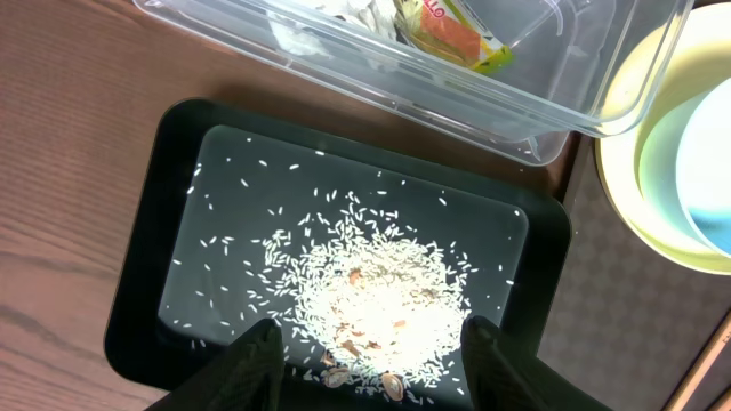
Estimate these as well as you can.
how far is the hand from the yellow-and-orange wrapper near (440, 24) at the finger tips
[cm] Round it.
Estimated at 23 centimeters.
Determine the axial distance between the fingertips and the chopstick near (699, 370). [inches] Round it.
Around 5 inches to go.
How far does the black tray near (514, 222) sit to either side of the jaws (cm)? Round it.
It's 11 centimeters right.
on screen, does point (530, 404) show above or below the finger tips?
Point (530, 404) appears below the finger tips in the frame.
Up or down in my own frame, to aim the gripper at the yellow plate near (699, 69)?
It's up.
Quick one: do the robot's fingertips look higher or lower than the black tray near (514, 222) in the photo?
In the photo, the robot's fingertips appear lower than the black tray near (514, 222).
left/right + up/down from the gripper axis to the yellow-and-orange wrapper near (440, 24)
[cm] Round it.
Go 5 centimeters right and 7 centimeters up.
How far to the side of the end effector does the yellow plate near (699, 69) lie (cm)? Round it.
Just about 24 centimeters right.
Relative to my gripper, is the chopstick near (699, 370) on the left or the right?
Right, that's it.
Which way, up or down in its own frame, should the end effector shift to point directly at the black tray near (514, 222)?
Move down.
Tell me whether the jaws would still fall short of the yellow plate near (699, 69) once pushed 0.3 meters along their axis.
No.
